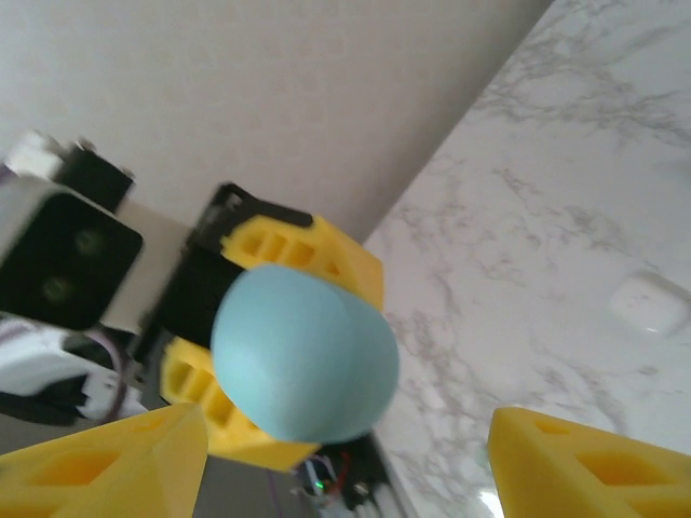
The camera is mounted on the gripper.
For the next grasp on the white case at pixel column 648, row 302, shift left or shift right?
Right
What distance is the white case from the camera at?
377 millimetres
